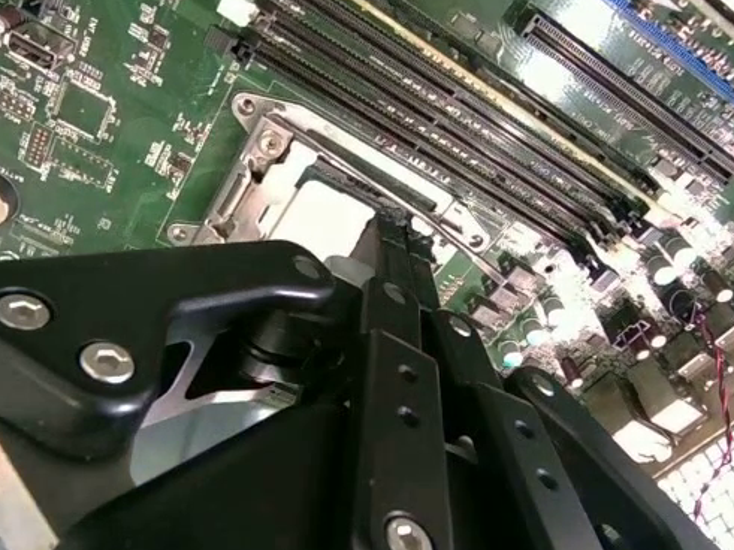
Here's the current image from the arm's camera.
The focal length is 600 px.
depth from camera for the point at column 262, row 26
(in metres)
about 0.170 metres
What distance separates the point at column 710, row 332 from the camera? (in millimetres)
about 217 millimetres
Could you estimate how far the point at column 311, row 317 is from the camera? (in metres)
about 0.109 metres
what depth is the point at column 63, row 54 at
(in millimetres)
about 178 millimetres
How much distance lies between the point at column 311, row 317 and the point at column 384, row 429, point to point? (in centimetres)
about 3.6 centimetres
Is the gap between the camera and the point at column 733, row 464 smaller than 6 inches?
no
